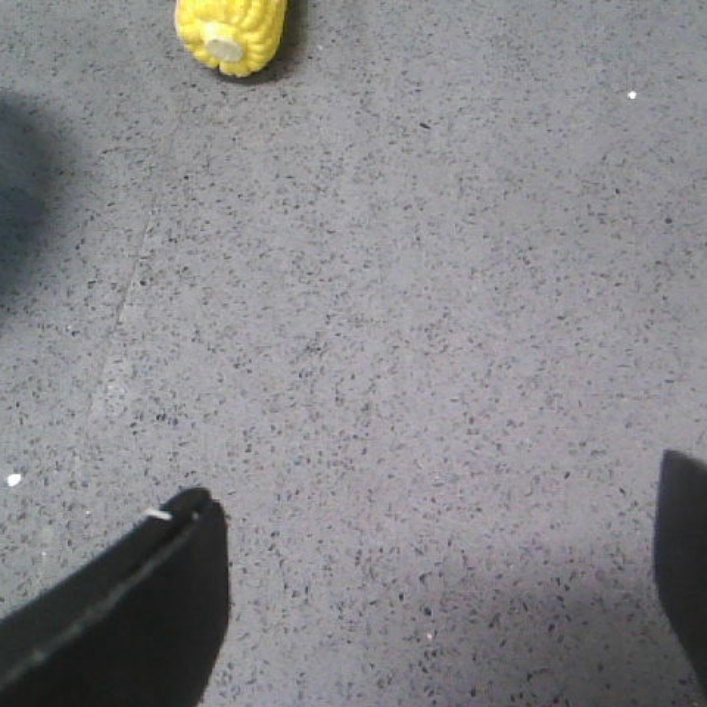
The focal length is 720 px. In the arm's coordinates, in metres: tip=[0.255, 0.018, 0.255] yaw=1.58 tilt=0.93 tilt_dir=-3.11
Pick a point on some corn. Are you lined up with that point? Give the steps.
Corn: pixel (231, 36)
Going straight down, the gripper lands at: (466, 673)
Gap right in the image ≈ -0.100 m
Gap up in the image ≈ 0.276 m
Image right, in the arm's axes = (cos(yaw), sin(yaw)) = (cos(1.58), sin(1.58)) = (-0.009, 1.000)
Image up, in the arm's axes = (-sin(yaw), cos(yaw)) = (-1.000, -0.009)
Move = gap right × image right + gap up × image up = -0.100 × (-0.009, 1.000) + 0.276 × (-1.000, -0.009) = (-0.275, -0.102) m
New position = tip + move = (0.255, 0.018) + (-0.275, -0.102) = (-0.020, -0.084) m
Distance to move = √((-0.275)² + (-0.102)²) = 0.293 m
Lined up (within 0.02 m)? 0.293 ≥ 0.02, so no
